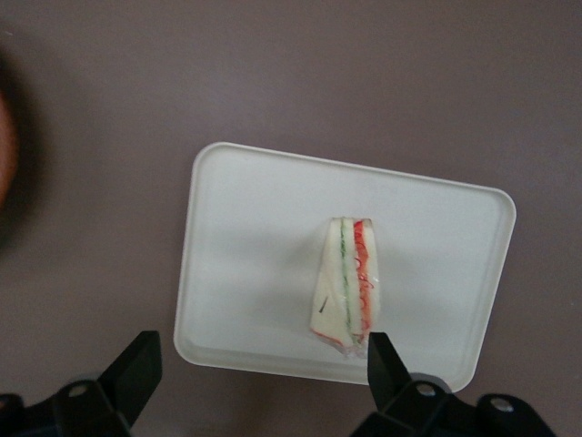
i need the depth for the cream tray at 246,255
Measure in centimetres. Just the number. 41.1
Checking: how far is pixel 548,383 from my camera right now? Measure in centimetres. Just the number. 46.1
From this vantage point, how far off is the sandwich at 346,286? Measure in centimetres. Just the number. 41.2
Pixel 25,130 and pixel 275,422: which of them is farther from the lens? pixel 275,422
